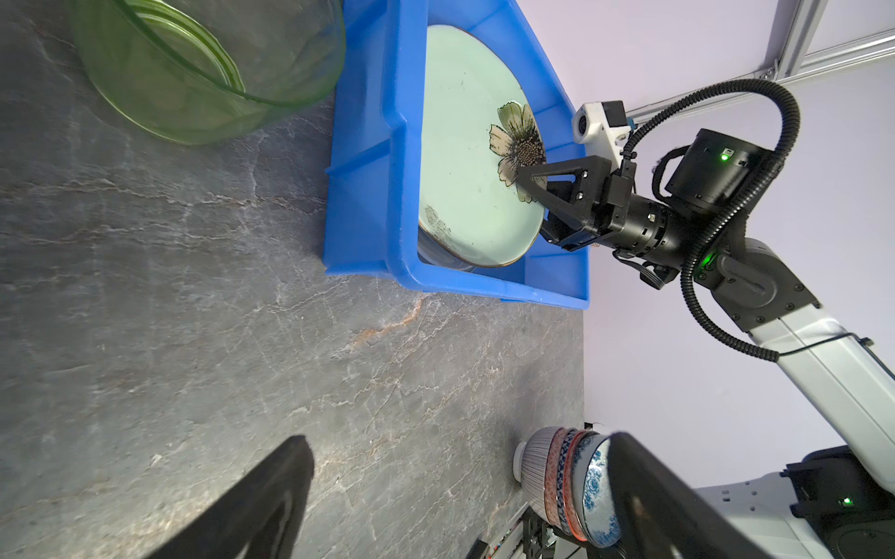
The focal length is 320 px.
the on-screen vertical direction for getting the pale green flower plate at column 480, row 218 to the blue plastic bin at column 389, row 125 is up
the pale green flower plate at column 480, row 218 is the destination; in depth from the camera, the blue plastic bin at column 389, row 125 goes farther
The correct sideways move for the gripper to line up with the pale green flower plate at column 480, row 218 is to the right.
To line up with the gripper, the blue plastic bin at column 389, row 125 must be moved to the right in this image.
